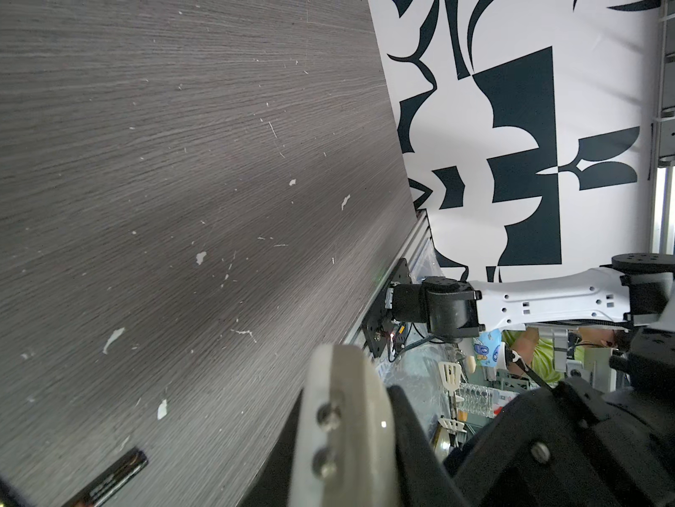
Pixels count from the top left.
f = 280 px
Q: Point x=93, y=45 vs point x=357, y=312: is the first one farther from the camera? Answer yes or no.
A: no
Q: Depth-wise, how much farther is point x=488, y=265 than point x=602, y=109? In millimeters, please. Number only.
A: 240
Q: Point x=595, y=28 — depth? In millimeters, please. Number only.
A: 438
